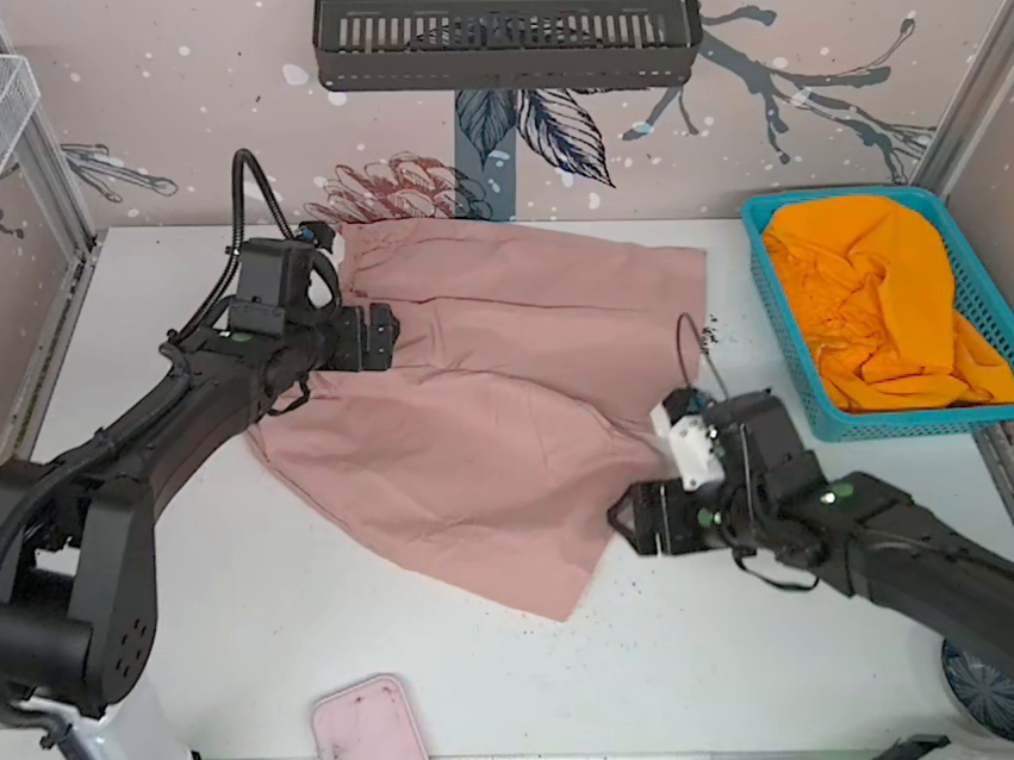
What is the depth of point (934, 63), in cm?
106.1
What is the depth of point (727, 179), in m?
1.217
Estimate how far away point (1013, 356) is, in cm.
97.8
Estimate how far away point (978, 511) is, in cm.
96.6
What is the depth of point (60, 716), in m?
0.511
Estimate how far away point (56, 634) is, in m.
0.476
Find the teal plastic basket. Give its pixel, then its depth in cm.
(890, 317), 101.6 cm
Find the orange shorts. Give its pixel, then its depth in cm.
(871, 278), 105.4 cm
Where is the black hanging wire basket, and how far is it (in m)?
(380, 25), 0.952 m
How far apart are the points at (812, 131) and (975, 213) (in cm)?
22.6
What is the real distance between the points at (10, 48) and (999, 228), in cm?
123.1
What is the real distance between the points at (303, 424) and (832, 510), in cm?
59.6
